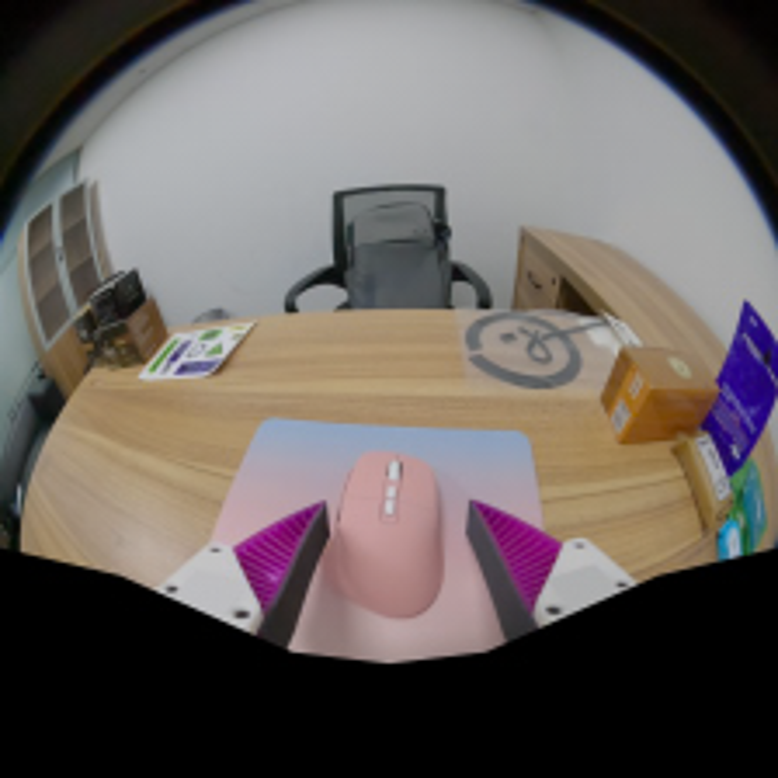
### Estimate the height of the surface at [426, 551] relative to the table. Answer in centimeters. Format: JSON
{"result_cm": 2.5}

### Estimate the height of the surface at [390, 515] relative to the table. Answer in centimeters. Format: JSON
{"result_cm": 3.5}

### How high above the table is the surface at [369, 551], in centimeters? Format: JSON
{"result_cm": 3.3}

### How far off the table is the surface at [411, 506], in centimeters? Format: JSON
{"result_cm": 3.1}

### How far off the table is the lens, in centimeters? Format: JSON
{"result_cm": 21.5}

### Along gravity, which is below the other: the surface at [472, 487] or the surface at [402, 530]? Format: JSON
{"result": "surface at [472, 487]"}

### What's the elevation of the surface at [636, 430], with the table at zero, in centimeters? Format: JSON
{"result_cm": 2.3}

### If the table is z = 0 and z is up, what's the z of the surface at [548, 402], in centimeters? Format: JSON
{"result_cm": 0.0}

